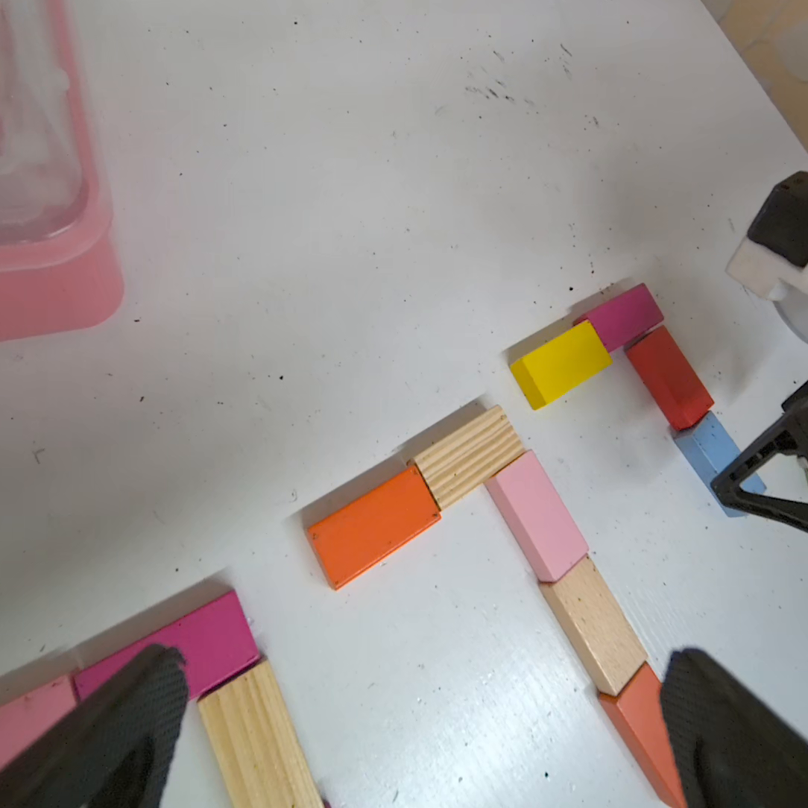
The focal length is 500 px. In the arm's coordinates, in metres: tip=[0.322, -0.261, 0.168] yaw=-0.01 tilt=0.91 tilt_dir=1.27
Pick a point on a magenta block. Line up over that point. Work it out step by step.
Magenta block: at (213, 637)
Spot straight below the gripper: (315, 637)
Error right in the image ≈ -0.042 m
Error up in the image ≈ 0.002 m
Image right, in the arm's axes = (cos(yaw), sin(yaw)) = (cos(-0.01), sin(-0.01)) = (1.000, -0.010)
Image up, in the arm's axes = (-sin(yaw), cos(yaw)) = (0.010, 1.000)
Move = error right × image right + error up × image up = -0.042 × (1.000, -0.010) + 0.002 × (0.010, 1.000) = (-0.042, 0.002) m
Goal = tip + move = (0.322, -0.261) + (-0.042, 0.002) = (0.280, -0.259) m
Distance to move = √((-0.042)² + 0.002²) = 0.042 m
Lined up before moving (within 0.02 m)? 0.042 ≥ 0.02, so no
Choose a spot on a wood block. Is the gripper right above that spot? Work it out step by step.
Wood block: at (273, 789)
Spot straight below the gripper: (315, 637)
Error right in the image ≈ -0.014 m
Error up in the image ≈ -0.049 m
Image right, in the arm's axes = (cos(yaw), sin(yaw)) = (cos(-0.01), sin(-0.01)) = (1.000, -0.010)
Image up, in the arm's axes = (-sin(yaw), cos(yaw)) = (0.010, 1.000)
Move = error right × image right + error up × image up = -0.014 × (1.000, -0.010) + (-0.049) × (0.010, 1.000) = (-0.014, -0.049) m
Goal = tip + move = (0.322, -0.261) + (-0.014, -0.049) = (0.308, -0.310) m
Distance to move = √((-0.014)² + (-0.049)²) = 0.051 m
Lined up (within 0.02 m)? 0.051 ≥ 0.02, so no
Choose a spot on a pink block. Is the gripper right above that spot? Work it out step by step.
Pink block: at (521, 488)
Spot straight below the gripper: (315, 637)
Error right in the image ≈ 0.101 m
Error up in the image ≈ 0.066 m
Image right, in the arm's axes = (cos(yaw), sin(yaw)) = (cos(-0.01), sin(-0.01)) = (1.000, -0.010)
Image up, in the arm's axes = (-sin(yaw), cos(yaw)) = (0.010, 1.000)
Move = error right × image right + error up × image up = 0.101 × (1.000, -0.010) + 0.066 × (0.010, 1.000) = (0.102, 0.065) m
Goal = tip + move = (0.322, -0.261) + (0.102, 0.065) = (0.424, -0.196) m
Distance to move = √(0.102² + 0.065²) = 0.121 m
Lined up (within 0.02 m)? 0.121 ≥ 0.02, so no
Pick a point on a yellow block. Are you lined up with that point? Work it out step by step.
Yellow block: at (556, 367)
Spot straight below the gripper: (315, 637)
Error right in the image ≈ 0.129 m
Error up in the image ≈ 0.134 m
Image right, in the arm's axes = (cos(yaw), sin(yaw)) = (cos(-0.01), sin(-0.01)) = (1.000, -0.010)
Image up, in the arm's axes = (-sin(yaw), cos(yaw)) = (0.010, 1.000)
Move = error right × image right + error up × image up = 0.129 × (1.000, -0.010) + 0.134 × (0.010, 1.000) = (0.130, 0.133) m
Goal = tip + move = (0.322, -0.261) + (0.130, 0.133) = (0.452, -0.128) m
Distance to move = √(0.130² + 0.133²) = 0.186 m
Lined up (within 0.02 m)? 0.186 ≥ 0.02, so no
